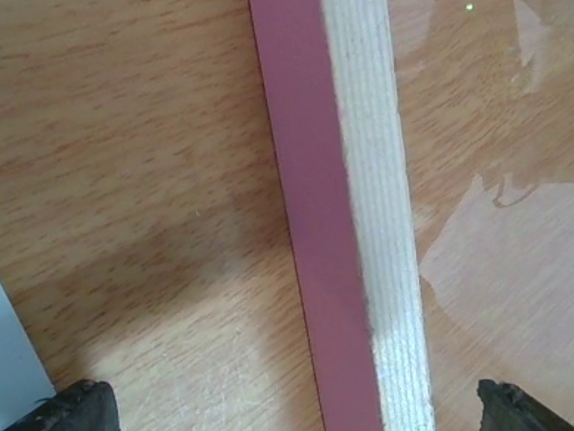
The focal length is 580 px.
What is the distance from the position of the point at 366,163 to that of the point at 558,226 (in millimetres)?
111

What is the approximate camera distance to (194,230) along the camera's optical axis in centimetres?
10.6

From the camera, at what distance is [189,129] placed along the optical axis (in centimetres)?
10.3

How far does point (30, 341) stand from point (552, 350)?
169 mm

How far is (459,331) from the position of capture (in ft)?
0.525

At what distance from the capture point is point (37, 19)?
0.280 feet

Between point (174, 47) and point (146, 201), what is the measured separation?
2.7 cm

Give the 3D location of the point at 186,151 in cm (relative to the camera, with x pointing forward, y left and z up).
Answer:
(10.3, 1.8, 1.1)

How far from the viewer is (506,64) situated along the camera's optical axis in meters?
0.159

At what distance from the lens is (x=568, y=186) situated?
0.188 m

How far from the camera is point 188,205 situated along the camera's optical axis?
0.104 m

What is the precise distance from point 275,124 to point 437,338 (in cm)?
7.8

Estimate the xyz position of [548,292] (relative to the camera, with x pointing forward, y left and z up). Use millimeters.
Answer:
(188, -85, -25)

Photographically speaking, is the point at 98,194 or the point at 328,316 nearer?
the point at 98,194

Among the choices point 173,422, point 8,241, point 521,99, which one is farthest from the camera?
point 521,99

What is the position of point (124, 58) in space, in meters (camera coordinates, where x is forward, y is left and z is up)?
(0.094, 0.027, 0.026)

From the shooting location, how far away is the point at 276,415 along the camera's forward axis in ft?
0.403

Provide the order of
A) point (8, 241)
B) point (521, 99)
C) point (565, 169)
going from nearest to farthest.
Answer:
point (8, 241)
point (521, 99)
point (565, 169)

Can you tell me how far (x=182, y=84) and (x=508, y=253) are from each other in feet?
0.375

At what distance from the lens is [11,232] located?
0.284 feet

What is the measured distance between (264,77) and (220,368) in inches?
2.24

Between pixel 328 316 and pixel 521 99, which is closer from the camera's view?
pixel 328 316

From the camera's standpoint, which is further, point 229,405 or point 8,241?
point 229,405
